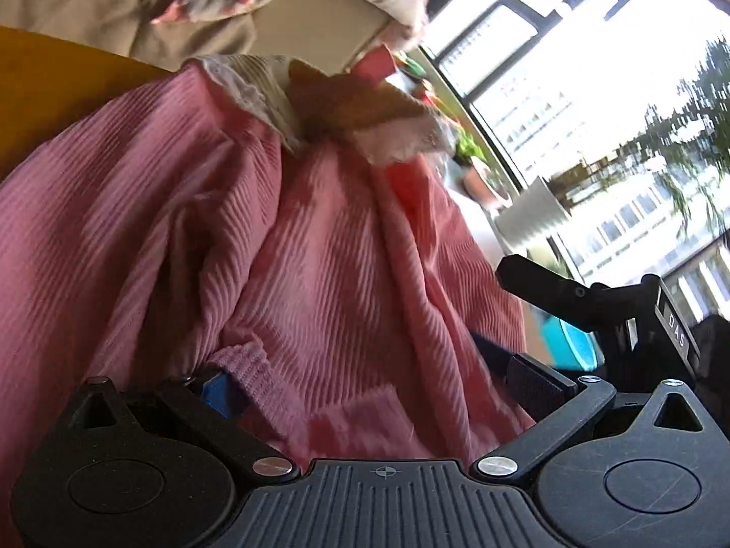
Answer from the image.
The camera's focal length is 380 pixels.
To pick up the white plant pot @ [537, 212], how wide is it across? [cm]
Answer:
23.9 cm
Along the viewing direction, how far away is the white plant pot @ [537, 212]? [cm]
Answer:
179.0 cm
